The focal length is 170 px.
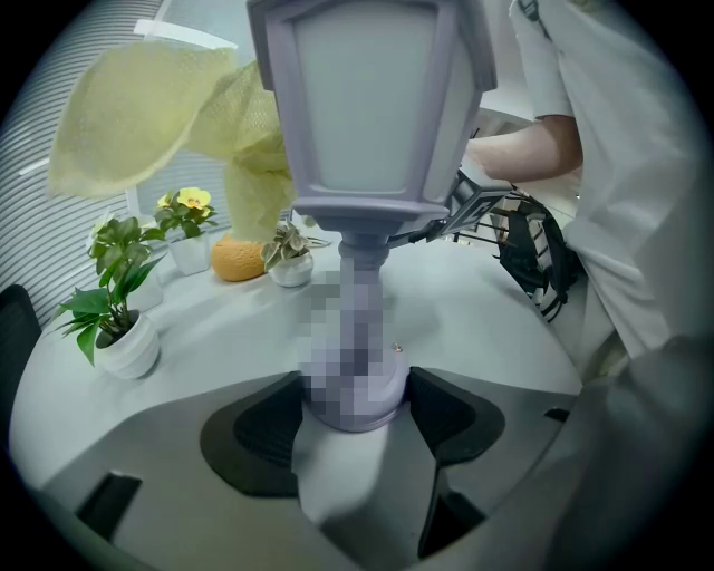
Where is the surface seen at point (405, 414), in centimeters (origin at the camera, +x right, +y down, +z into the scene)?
(3.1, 8.2, 9.0)

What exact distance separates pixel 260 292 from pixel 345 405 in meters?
0.180

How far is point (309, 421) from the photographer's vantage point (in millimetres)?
83

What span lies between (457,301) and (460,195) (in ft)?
0.490

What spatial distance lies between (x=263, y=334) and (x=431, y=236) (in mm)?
175

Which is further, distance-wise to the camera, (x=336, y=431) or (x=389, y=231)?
(x=336, y=431)

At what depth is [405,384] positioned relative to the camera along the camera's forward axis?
0.352ft

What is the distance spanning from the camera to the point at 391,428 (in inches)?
3.16

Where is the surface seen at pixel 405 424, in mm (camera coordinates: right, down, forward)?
(29, 83, 82)

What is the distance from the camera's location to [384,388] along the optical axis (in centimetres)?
8.4

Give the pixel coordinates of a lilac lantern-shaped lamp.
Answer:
(369, 110)

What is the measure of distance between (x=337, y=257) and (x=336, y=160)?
0.302m

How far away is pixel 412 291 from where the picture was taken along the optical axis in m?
0.221

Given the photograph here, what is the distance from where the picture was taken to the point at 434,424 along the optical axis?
60 millimetres

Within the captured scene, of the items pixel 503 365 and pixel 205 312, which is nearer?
pixel 503 365

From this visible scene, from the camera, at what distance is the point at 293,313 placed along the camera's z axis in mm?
170

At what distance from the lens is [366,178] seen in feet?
0.119
